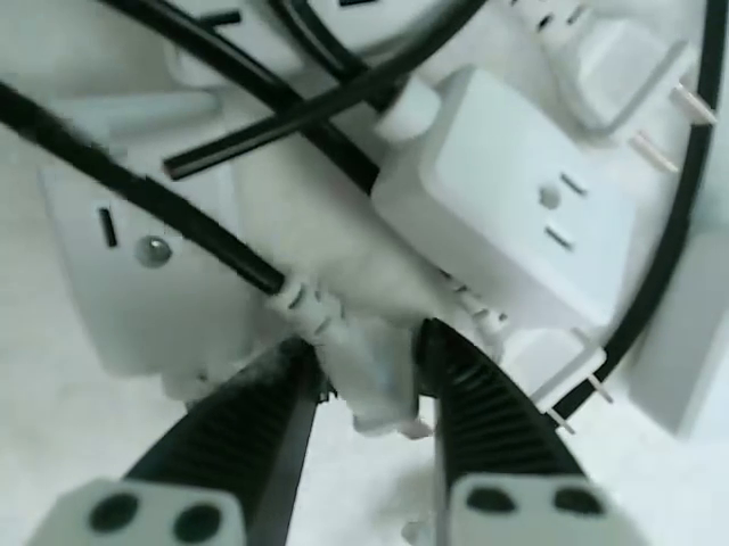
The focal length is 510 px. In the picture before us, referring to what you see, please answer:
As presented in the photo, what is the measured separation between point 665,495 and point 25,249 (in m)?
0.18

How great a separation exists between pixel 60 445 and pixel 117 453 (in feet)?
0.04

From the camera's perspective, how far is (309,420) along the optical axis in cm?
11.2

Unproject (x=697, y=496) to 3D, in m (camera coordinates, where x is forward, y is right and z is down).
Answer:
(0.154, 0.096, 0.067)

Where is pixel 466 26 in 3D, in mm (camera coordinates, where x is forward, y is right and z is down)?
(101, 18, -48)

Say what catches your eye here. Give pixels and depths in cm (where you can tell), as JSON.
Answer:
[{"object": "small white plastic two-prong plug", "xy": [370, 388], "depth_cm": 10.5}, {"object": "flatter white outlet block", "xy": [127, 274], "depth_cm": 8.5}, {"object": "white boxy outlet socket", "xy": [513, 217], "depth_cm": 8.7}, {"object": "black cord", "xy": [149, 197]}]

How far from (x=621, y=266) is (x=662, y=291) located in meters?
0.04

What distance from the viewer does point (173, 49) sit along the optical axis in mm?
88

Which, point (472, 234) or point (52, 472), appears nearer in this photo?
point (472, 234)

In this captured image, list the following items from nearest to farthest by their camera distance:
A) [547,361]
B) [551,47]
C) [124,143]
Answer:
[124,143] < [551,47] < [547,361]

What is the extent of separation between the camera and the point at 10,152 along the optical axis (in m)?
0.09

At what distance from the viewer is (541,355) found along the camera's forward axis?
0.12m

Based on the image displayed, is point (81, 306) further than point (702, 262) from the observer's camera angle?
No

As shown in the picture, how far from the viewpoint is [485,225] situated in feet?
0.28

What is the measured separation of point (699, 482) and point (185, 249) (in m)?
0.16

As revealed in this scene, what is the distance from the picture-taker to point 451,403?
9.8 centimetres

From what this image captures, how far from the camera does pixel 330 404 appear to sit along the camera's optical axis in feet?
0.40

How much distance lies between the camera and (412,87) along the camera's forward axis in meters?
0.08
